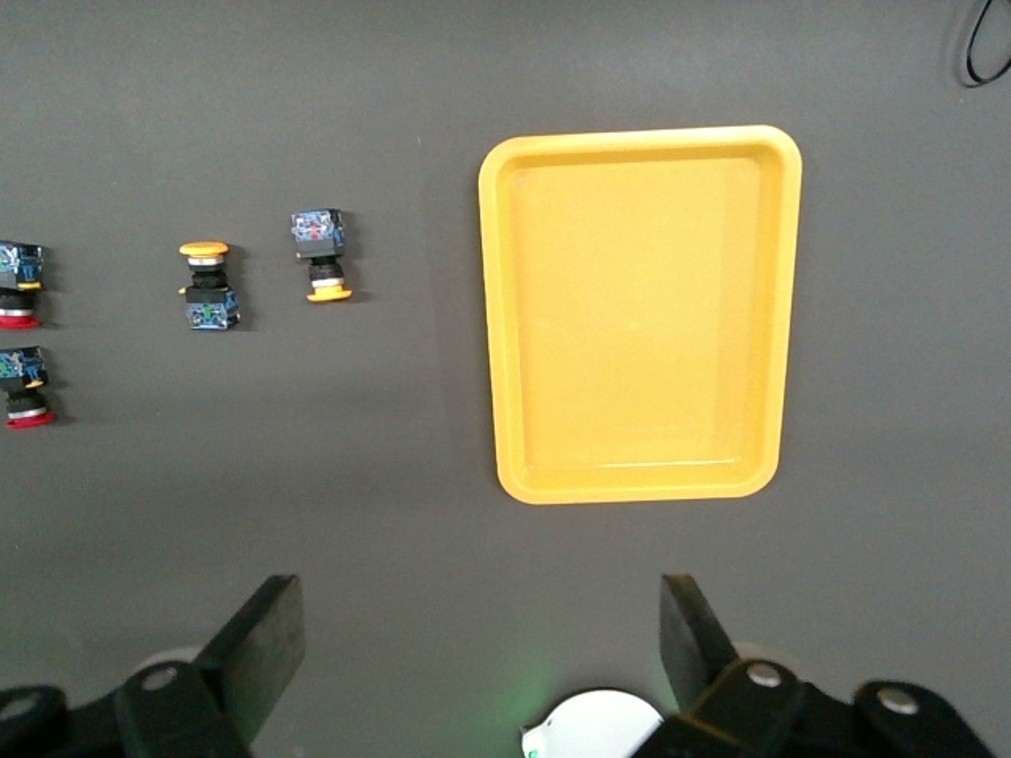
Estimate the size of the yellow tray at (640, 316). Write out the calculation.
Actual size ≈ 33.3 cm
Edge pixels: (638, 132), (652, 499)
Apparent size = √((652 - 638)² + (499 - 132)²) = 367 px
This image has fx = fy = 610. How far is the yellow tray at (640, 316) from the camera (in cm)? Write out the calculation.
Distance = focal length × actual size / apparent size = 610 × 33.3 / 367 = 55.3 cm
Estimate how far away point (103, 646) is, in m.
0.70
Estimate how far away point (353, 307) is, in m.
0.57
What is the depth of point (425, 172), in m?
0.53
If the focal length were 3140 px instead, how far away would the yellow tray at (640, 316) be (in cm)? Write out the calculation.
Distance = focal length × actual size / apparent size = 3140 × 33.3 / 367 = 284.9 cm
